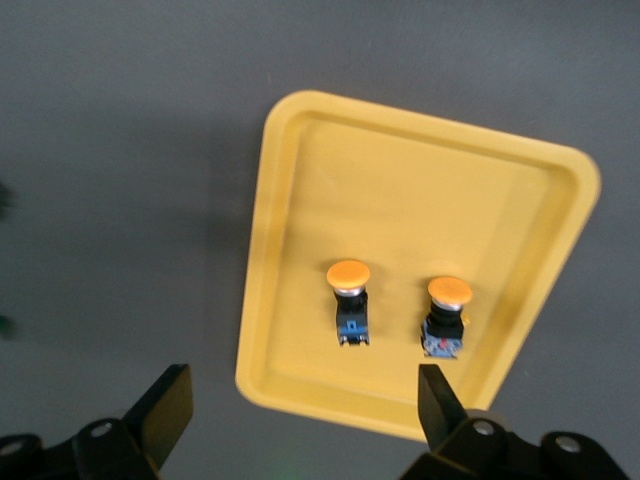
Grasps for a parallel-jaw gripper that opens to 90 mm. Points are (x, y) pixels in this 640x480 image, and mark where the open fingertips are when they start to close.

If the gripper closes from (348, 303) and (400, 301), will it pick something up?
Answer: No

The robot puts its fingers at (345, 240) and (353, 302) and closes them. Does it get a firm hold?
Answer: No

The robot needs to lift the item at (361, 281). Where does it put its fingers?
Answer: [[326, 297], [378, 296]]

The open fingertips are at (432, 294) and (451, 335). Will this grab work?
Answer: No

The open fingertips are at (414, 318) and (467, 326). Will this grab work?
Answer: Yes

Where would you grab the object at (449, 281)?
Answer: [[413, 312], [471, 315]]

